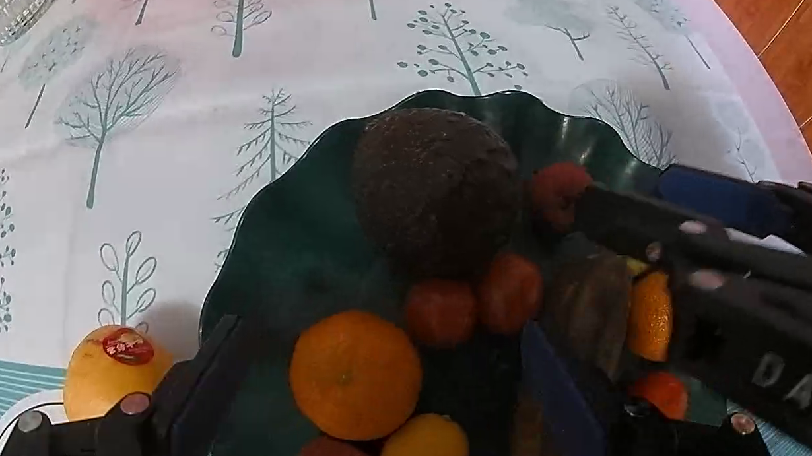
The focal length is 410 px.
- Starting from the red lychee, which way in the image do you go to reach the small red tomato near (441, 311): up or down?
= down
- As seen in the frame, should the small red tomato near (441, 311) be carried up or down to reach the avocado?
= up
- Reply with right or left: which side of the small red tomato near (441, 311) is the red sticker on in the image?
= left
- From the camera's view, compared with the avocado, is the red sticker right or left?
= left
